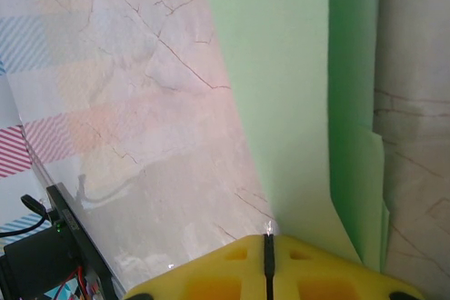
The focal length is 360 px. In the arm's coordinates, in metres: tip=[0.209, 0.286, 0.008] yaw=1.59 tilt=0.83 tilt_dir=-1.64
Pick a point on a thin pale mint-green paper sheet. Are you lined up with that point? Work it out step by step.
Thin pale mint-green paper sheet: at (294, 15)
Spot straight below the gripper: (280, 248)
Gap right in the image ≈ 0.005 m
Gap up in the image ≈ 0.061 m
Image right, in the arm's axes = (cos(yaw), sin(yaw)) = (cos(1.59), sin(1.59)) = (-0.019, 1.000)
Image up, in the arm's axes = (-sin(yaw), cos(yaw)) = (-1.000, -0.019)
Move = gap right × image right + gap up × image up = 0.005 × (-0.019, 1.000) + 0.061 × (-1.000, -0.019) = (-0.061, 0.004) m
Goal = tip + move = (0.209, 0.286) + (-0.061, 0.004) = (0.148, 0.290) m
Distance to move = √((-0.061)² + 0.004²) = 0.061 m
Lined up (within 0.02 m)? 0.061 ≥ 0.02, so no
